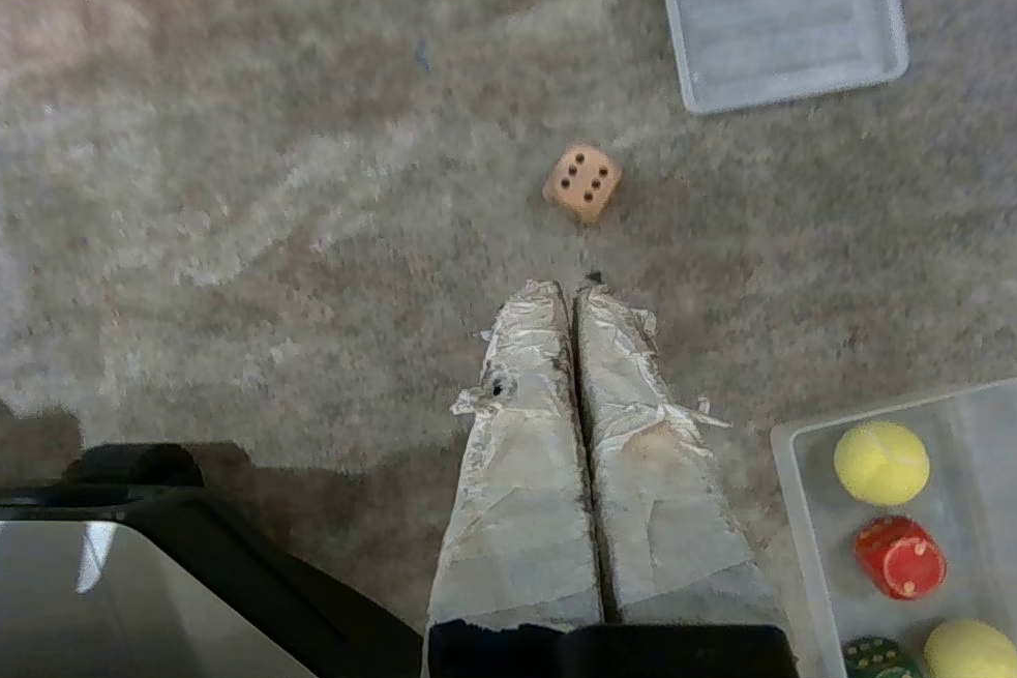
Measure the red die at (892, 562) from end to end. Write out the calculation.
True size ≈ 5.4 cm
Endpoints: (871, 579), (929, 535)
Apparent size = √((929 - 871)² + (579 - 535)²) = 73 px
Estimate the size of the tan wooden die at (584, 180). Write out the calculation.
True size ≈ 5.2 cm
Endpoints: (567, 209), (602, 152)
Apparent size = √((602 - 567)² + (209 - 152)²) = 67 px
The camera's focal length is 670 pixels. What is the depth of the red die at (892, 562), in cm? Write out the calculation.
Depth = focal length × true size / apparent size = 670 × 5.4 / 73 = 49.6 cm
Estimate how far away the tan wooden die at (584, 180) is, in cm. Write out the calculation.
Depth = focal length × true size / apparent size = 670 × 5.2 / 67 = 52.0 cm
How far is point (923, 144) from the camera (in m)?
0.544
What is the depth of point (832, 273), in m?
0.550
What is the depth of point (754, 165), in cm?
55.3
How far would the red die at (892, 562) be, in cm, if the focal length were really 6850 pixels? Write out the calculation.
Depth = focal length × true size / apparent size = 6850 × 5.4 / 73 = 506.7 cm
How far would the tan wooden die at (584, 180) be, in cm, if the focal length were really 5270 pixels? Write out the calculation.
Depth = focal length × true size / apparent size = 5270 × 5.2 / 67 = 409.0 cm
